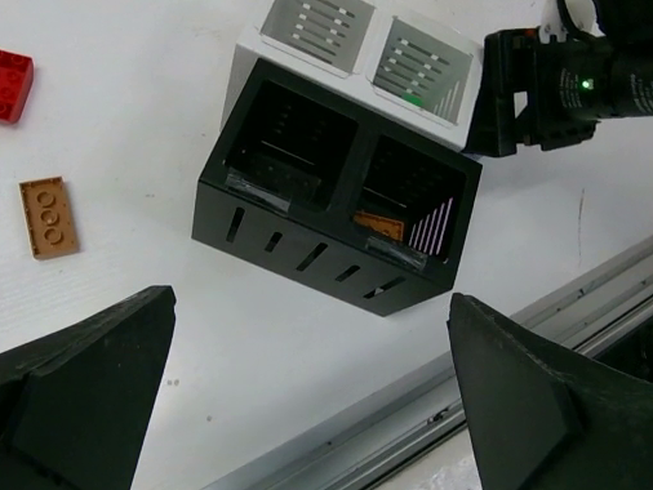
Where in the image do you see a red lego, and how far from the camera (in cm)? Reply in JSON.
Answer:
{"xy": [0, 84], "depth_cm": 41.3}

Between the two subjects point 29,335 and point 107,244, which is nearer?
point 29,335

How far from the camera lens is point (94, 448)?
0.102m

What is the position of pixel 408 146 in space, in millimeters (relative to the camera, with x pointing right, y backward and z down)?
(61, -374, -73)

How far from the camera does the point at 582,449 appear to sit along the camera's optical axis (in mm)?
71

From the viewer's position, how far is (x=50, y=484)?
0.086 meters

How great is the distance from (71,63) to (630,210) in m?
0.624

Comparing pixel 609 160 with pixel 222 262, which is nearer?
pixel 222 262

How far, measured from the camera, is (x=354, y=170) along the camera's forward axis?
0.355 meters

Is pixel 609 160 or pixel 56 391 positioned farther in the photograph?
pixel 609 160

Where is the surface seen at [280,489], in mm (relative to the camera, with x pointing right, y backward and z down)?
(-37, -408, 198)

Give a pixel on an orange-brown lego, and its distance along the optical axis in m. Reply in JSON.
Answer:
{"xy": [47, 215], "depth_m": 0.404}

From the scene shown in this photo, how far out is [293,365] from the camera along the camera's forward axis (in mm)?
435

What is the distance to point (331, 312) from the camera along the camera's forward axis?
1.501 feet

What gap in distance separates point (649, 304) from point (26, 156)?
65.1cm

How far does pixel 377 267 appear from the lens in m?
0.358

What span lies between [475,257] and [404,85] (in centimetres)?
18.6

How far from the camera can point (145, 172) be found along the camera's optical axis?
17.51 inches

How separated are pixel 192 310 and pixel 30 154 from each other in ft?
0.619
